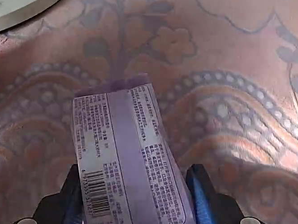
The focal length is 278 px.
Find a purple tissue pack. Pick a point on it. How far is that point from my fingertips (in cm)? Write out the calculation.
Where the fingertips would meet: pixel (136, 177), depth ≈ 12.9 cm
Purple tissue pack: pixel (131, 169), depth ≈ 10.2 cm
Forward = object depth - fingertip depth = 10.2 - 12.9 = -2.7 cm
Right of the fingertips ≈ -0.2 cm
Down from the fingertips ≈ -1.1 cm
Total distance = √(forward² + right² + down²) = √((-2.7)² + (-0.2)² + (-1.1)²) = 2.9 cm
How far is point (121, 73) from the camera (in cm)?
16.5
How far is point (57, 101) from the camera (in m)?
0.154
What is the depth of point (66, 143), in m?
0.139
